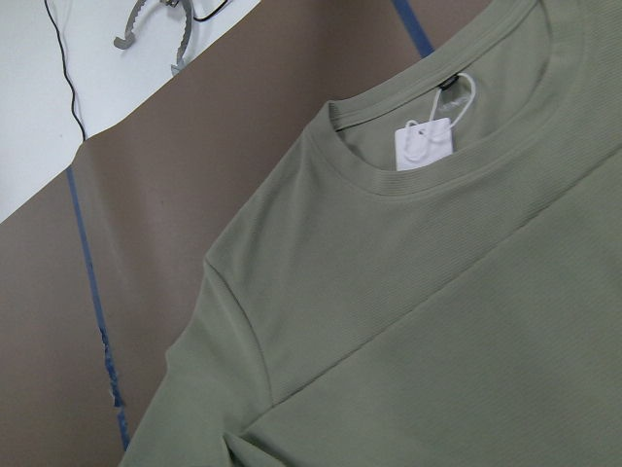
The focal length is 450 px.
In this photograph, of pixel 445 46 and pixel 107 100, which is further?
pixel 107 100

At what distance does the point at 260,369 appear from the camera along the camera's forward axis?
0.365 meters

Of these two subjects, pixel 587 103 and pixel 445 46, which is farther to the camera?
pixel 445 46

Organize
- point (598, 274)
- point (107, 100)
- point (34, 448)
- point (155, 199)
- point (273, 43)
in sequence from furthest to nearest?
point (107, 100), point (34, 448), point (155, 199), point (273, 43), point (598, 274)

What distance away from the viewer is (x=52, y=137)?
2.417ft

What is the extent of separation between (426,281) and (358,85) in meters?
0.164

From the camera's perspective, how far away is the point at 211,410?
0.386 metres

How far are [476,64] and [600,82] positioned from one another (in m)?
0.077

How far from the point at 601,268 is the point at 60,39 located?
0.853 metres

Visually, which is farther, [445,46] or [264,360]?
[264,360]

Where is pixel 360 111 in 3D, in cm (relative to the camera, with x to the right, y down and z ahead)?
(3.8, -9.5, 35.3)

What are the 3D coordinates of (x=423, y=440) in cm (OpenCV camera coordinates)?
(7.4, 13.8, 29.8)

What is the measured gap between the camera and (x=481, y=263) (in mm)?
295

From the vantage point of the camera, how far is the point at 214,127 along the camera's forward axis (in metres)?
0.426

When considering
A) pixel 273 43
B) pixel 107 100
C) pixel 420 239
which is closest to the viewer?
pixel 420 239

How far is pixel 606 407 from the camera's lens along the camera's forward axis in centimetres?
25.2

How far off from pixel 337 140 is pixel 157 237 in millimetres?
210

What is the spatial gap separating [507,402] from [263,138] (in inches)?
10.87

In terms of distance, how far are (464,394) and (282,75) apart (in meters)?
0.292

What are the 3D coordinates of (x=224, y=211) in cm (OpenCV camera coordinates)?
(-8.0, -1.9, 40.8)

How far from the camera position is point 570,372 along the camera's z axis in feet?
0.864

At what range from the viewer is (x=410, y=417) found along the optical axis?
304 mm

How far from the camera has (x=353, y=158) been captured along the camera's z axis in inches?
13.73
